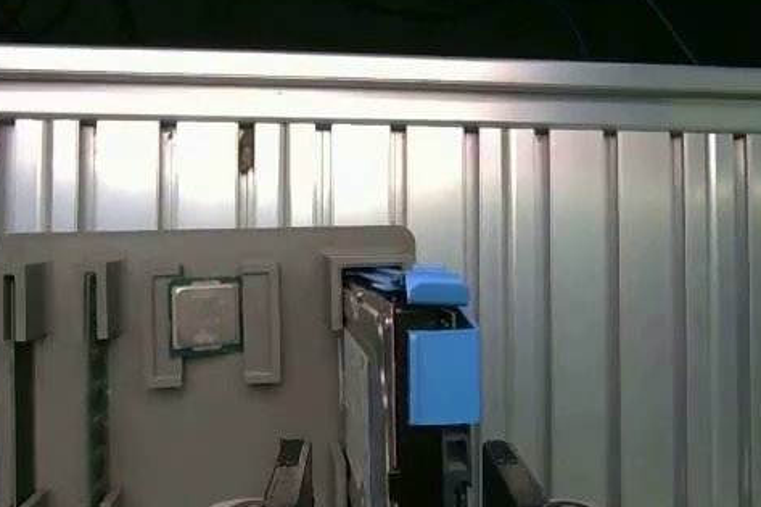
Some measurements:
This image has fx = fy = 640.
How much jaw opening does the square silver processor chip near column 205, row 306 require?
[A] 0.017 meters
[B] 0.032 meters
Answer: [B] 0.032 meters
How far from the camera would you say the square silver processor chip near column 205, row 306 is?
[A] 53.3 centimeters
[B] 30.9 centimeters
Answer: [B] 30.9 centimeters
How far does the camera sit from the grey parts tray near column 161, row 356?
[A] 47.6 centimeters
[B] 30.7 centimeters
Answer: [B] 30.7 centimeters
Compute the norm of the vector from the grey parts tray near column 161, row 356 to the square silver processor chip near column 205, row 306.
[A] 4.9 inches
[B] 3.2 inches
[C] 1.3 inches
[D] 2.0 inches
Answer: [C] 1.3 inches
